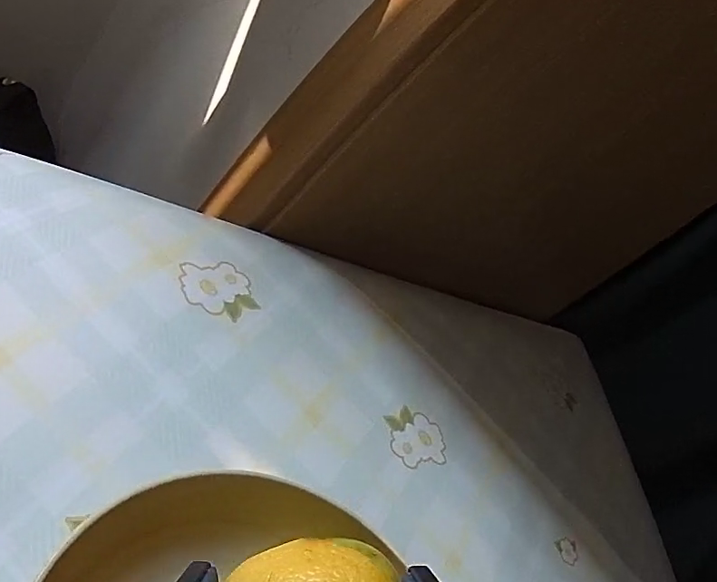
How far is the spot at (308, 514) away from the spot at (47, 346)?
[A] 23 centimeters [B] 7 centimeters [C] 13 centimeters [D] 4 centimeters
C
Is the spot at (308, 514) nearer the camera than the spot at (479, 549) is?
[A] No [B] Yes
B
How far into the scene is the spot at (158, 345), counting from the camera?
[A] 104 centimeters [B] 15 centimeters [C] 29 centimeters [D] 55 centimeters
C
